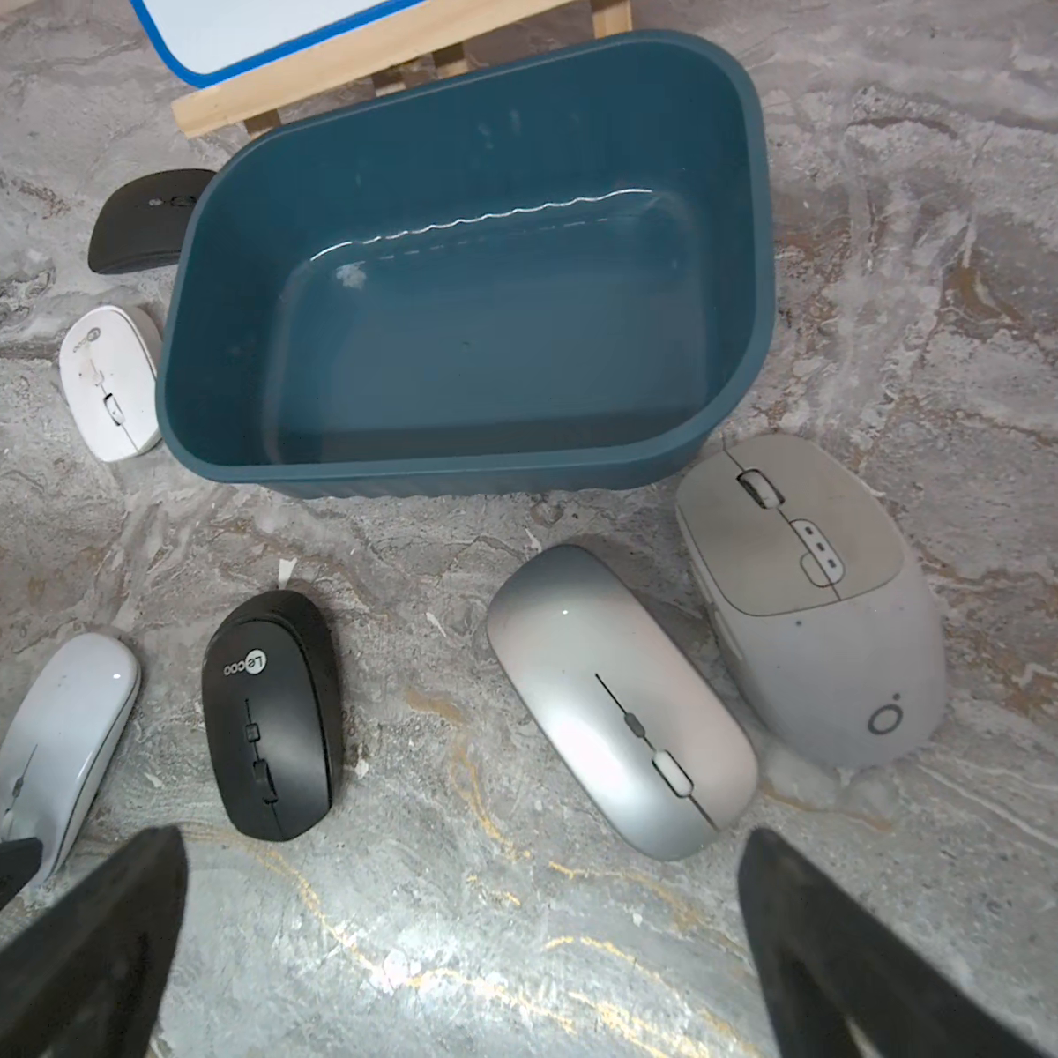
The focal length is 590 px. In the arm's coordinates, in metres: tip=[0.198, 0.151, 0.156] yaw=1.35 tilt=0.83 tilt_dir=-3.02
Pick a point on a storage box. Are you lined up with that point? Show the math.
Storage box: pixel (435, 478)
Where the gripper would land, going straight down: (586, 784)
Error right in the image ≈ -0.048 m
Error up in the image ≈ 0.103 m
Image right, in the arm's axes = (cos(yaw), sin(yaw)) = (cos(1.35), sin(1.35)) = (0.219, 0.976)
Image up, in the arm's axes = (-sin(yaw), cos(yaw)) = (-0.976, 0.219)
Move = error right · image right + error up · image up = -0.048 · (0.219, 0.976) + 0.103 · (-0.976, 0.219) = (-0.111, -0.024) m
New position = tip + move = (0.198, 0.151) + (-0.111, -0.024) = (0.087, 0.127) m
Distance to move = √((-0.111)² + (-0.024)²) = 0.114 m
Lined up (within 0.02 m)? 0.114 ≥ 0.02, so no
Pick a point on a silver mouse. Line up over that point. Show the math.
Silver mouse: pixel (620, 707)
Where the gripper would land, going straight down: (586, 784)
Error right in the image ≈ 0.013 m
Error up in the image ≈ 0.024 m
Image right, in the arm's axes = (cos(yaw), sin(yaw)) = (cos(1.35), sin(1.35)) = (0.219, 0.976)
Image up, in the arm's axes = (-sin(yaw), cos(yaw)) = (-0.976, 0.219)
Move = error right · image right + error up · image up = 0.013 · (0.219, 0.976) + 0.024 · (-0.976, 0.219) = (-0.021, 0.018) m
New position = tip + move = (0.198, 0.151) + (-0.021, 0.018) = (0.177, 0.169) m
Distance to move = √((-0.021)² + 0.018²) = 0.028 m
Lined up before moving (within 0.02 m)? 0.028 ≥ 0.02, so no
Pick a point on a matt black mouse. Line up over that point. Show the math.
Matt black mouse: pixel (271, 716)
Where the gripper would land, going straight down: (586, 784)
Error right in the image ≈ -0.130 m
Error up in the image ≈ 0.020 m
Image right, in the arm's axes = (cos(yaw), sin(yaw)) = (cos(1.35), sin(1.35)) = (0.219, 0.976)
Image up, in the arm's axes = (-sin(yaw), cos(yaw)) = (-0.976, 0.219)
Move = error right · image right + error up · image up = -0.130 · (0.219, 0.976) + 0.020 · (-0.976, 0.219) = (-0.048, -0.122) m
New position = tip + move = (0.198, 0.151) + (-0.048, -0.122) = (0.150, 0.029) m
Distance to move = √((-0.048)² + (-0.122)²) = 0.131 m
Lined up before moving (within 0.02 m)? 0.131 ≥ 0.02, so no
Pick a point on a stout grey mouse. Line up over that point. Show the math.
Stout grey mouse: pixel (814, 597)
Where the gripper would land, going straight down: (586, 784)
Error right in the image ≈ 0.077 m
Error up in the image ≈ 0.056 m
Image right, in the arm's axes = (cos(yaw), sin(yaw)) = (cos(1.35), sin(1.35)) = (0.219, 0.976)
Image up, in the arm's axes = (-sin(yaw), cos(yaw)) = (-0.976, 0.219)
Move = error right · image right + error up · image up = 0.077 · (0.219, 0.976) + 0.056 · (-0.976, 0.219) = (-0.038, 0.087) m
New position = tip + move = (0.198, 0.151) + (-0.038, 0.087) = (0.160, 0.238) m
Distance to move = √((-0.038)² + 0.087²) = 0.095 m
Lined up before moving (within 0.02 m)? 0.095 ≥ 0.02, so no
